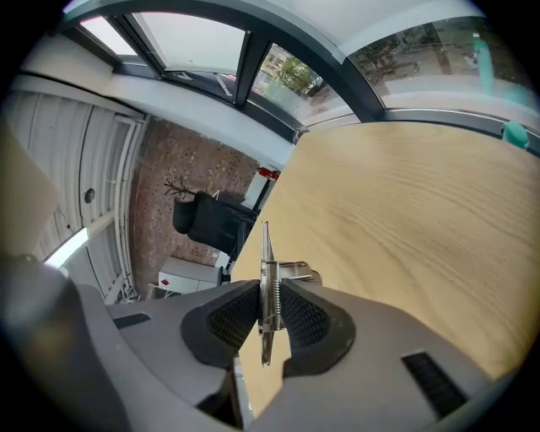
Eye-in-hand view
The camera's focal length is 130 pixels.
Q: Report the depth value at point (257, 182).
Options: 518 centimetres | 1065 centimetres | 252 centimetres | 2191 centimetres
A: 252 centimetres
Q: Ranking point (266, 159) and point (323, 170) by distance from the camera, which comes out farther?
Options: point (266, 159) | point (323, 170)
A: point (266, 159)
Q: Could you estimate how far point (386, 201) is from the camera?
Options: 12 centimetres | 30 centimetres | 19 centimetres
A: 12 centimetres
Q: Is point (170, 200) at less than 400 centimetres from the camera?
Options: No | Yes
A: Yes
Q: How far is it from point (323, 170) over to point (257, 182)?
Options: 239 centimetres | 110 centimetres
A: 239 centimetres
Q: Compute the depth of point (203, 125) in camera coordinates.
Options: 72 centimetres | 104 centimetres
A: 104 centimetres
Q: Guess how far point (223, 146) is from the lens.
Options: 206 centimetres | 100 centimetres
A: 206 centimetres
